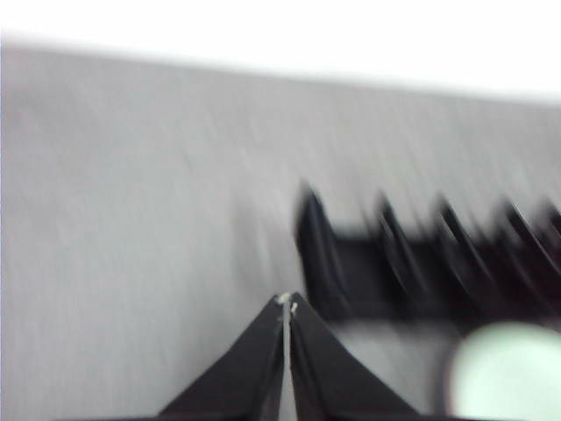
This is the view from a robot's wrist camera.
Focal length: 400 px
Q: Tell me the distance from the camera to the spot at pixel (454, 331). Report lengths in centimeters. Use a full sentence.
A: The camera sees the spot at pixel (454, 331) at a depth of 40.6 centimeters.
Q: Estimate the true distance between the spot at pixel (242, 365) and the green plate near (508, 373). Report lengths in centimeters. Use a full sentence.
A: The direct distance between the spot at pixel (242, 365) and the green plate near (508, 373) works out to 38.5 centimeters.
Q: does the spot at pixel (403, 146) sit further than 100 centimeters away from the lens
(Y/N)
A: N
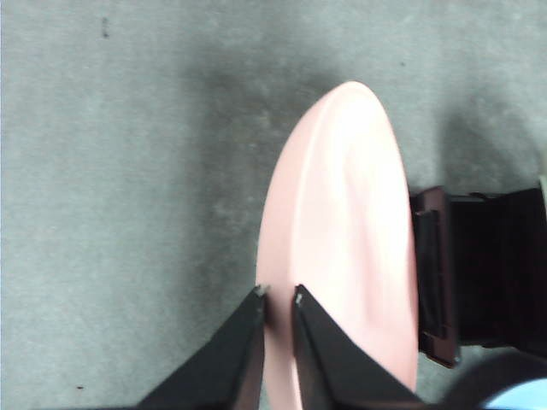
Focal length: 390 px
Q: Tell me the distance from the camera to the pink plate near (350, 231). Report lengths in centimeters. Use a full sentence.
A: The camera sees the pink plate near (350, 231) at a depth of 18.7 centimeters.
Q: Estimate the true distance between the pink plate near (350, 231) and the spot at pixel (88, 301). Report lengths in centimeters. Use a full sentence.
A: The direct distance between the pink plate near (350, 231) and the spot at pixel (88, 301) works out to 18.7 centimeters.
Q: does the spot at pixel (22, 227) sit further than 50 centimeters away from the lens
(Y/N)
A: N
